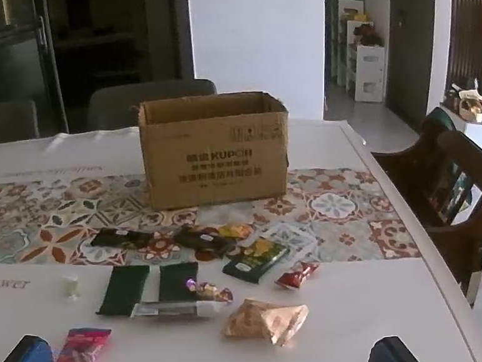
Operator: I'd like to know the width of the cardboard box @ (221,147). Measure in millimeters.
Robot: About 226 mm
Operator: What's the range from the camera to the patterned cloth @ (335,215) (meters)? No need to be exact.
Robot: About 0.60 m
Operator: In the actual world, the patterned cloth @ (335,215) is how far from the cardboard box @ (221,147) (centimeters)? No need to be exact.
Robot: About 21 cm
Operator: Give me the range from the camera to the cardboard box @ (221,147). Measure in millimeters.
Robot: About 587 mm
